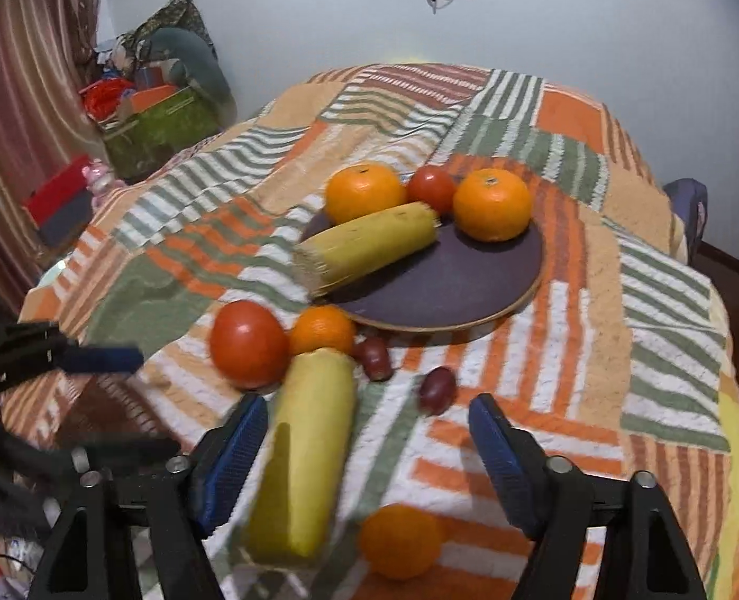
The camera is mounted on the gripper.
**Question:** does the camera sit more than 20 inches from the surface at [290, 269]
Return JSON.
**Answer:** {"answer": false}

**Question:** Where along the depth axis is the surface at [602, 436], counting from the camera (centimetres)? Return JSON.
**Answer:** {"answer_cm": 14.0}

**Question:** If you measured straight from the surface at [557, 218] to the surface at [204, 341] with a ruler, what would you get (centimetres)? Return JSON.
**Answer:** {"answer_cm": 32.1}

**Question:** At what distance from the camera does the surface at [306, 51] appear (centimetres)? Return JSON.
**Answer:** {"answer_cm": 105.9}

